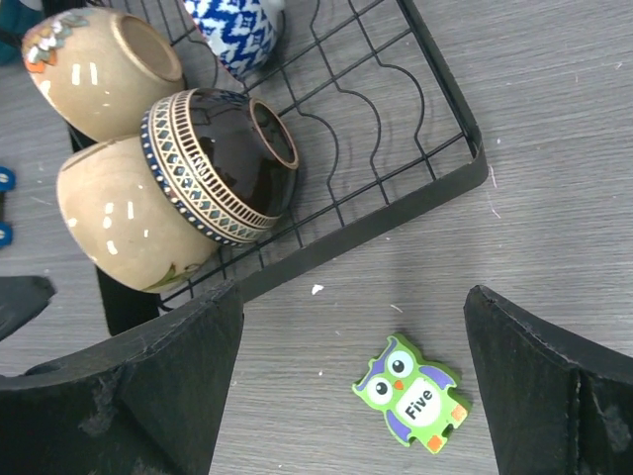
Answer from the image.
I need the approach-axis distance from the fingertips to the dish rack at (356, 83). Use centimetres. 21.3 centimeters
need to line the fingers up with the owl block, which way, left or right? Right
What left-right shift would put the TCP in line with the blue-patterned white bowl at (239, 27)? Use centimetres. Left by 7.9 centimeters
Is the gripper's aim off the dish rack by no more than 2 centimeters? No
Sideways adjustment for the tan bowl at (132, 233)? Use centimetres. Left by 13.8 centimeters
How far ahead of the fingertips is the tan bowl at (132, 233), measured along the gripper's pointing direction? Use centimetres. 9.1 centimeters
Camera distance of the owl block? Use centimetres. 27.9 centimeters
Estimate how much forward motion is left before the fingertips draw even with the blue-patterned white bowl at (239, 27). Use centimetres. 21.5 centimeters
